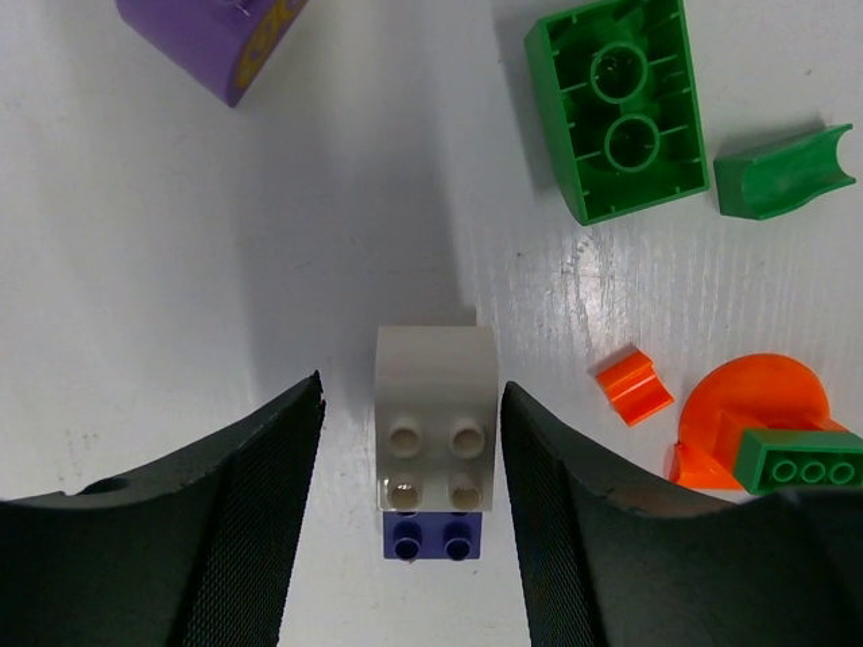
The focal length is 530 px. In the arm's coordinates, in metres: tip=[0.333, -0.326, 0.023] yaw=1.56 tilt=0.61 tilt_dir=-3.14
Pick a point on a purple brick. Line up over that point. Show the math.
Purple brick: at (209, 41)
Where the gripper would land: (408, 389)
Error right in the image ≈ -0.045 m
Error up in the image ≈ 0.088 m
Image right, in the arm's axes = (cos(yaw), sin(yaw)) = (cos(1.56), sin(1.56)) = (0.011, 1.000)
Image up, in the arm's axes = (-sin(yaw), cos(yaw)) = (-1.000, 0.011)
Move = error right × image right + error up × image up = -0.045 × (0.011, 1.000) + 0.088 × (-1.000, 0.011) = (-0.088, -0.044) m
Target = tip + move = (0.333, -0.326) + (-0.088, -0.044) = (0.245, -0.370) m
Length of the move = √((-0.088)² + (-0.044)²) = 0.098 m
Lined up before moving (within 0.02 m)? 0.098 ≥ 0.02, so no
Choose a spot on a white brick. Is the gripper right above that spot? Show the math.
White brick: at (434, 417)
Where the gripper would land: (408, 389)
Error right in the image ≈ 0.007 m
Error up in the image ≈ -0.001 m
Image right, in the arm's axes = (cos(yaw), sin(yaw)) = (cos(1.56), sin(1.56)) = (0.011, 1.000)
Image up, in the arm's axes = (-sin(yaw), cos(yaw)) = (-1.000, 0.011)
Move = error right × image right + error up × image up = 0.007 × (0.011, 1.000) + (-0.001) × (-1.000, 0.011) = (0.001, 0.007) m
Target = tip + move = (0.333, -0.326) + (0.001, 0.007) = (0.334, -0.319) m
Length of the move = √(0.001² + 0.007²) = 0.007 m
Lined up (within 0.02 m)? 0.007 < 0.02, so yes
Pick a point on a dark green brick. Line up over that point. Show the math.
Dark green brick: at (620, 107)
Where the gripper would land: (408, 389)
Error right in the image ≈ 0.050 m
Error up in the image ≈ 0.075 m
Image right, in the arm's axes = (cos(yaw), sin(yaw)) = (cos(1.56), sin(1.56)) = (0.011, 1.000)
Image up, in the arm's axes = (-sin(yaw), cos(yaw)) = (-1.000, 0.011)
Move = error right × image right + error up × image up = 0.050 × (0.011, 1.000) + 0.075 × (-1.000, 0.011) = (-0.074, 0.051) m
Target = tip + move = (0.333, -0.326) + (-0.074, 0.051) = (0.259, -0.275) m
Length of the move = √((-0.074)² + 0.051²) = 0.090 m
Lined up before moving (within 0.02 m)? 0.090 ≥ 0.02, so no
